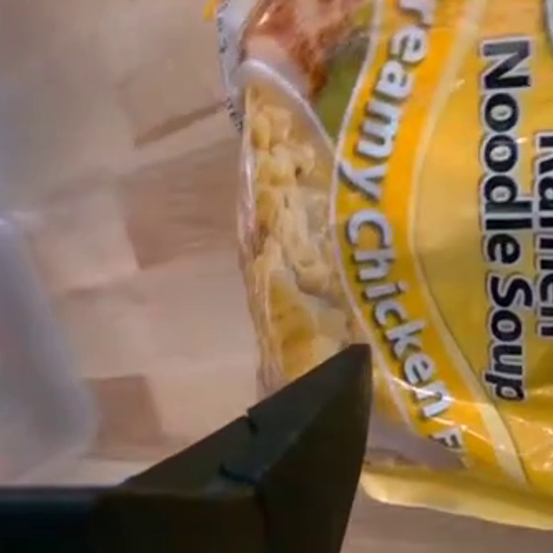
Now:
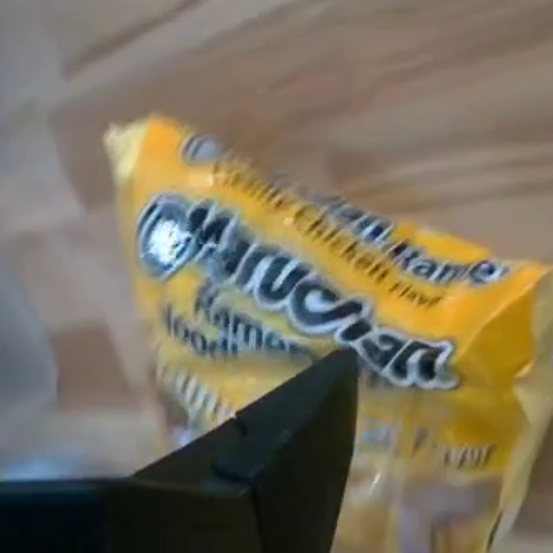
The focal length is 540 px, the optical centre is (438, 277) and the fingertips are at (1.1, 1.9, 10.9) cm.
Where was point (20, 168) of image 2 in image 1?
[75, 228]
